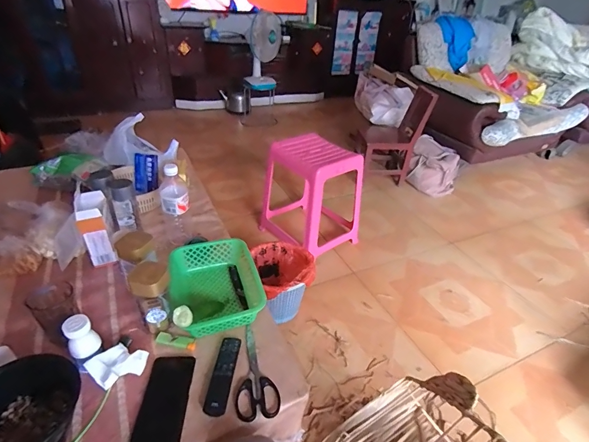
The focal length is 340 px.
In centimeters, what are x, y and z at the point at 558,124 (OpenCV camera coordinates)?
(172.5, -62.8, 224.7)

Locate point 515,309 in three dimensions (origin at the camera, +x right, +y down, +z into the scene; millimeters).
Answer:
(871, 348, 1352)

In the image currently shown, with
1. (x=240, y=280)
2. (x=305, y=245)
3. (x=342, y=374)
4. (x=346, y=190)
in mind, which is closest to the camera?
(x=240, y=280)

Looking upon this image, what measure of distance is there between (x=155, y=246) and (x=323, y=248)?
2.536 feet

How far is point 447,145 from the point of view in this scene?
85.31 inches

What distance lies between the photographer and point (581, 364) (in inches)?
46.60

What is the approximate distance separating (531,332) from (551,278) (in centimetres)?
40.5

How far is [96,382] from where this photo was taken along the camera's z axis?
0.583m

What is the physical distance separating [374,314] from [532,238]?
1.013 metres

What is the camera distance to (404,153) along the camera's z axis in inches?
81.56

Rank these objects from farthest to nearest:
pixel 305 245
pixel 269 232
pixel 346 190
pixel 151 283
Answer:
pixel 346 190 → pixel 269 232 → pixel 305 245 → pixel 151 283

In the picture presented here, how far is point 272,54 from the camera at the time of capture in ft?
8.542

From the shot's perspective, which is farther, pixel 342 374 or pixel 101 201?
pixel 342 374

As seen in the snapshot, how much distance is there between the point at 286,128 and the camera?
112.63 inches

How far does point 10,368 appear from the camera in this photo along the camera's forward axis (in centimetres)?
54.3

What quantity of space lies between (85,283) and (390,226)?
1392 millimetres

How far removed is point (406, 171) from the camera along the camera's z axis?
82.42 inches

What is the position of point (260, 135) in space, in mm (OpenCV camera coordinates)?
(-287, -720, 2882)

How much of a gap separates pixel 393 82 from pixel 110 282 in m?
2.007

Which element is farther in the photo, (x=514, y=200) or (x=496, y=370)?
(x=514, y=200)

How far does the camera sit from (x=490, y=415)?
1.034 metres

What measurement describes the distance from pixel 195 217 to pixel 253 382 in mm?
532

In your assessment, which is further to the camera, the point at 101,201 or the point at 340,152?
the point at 340,152
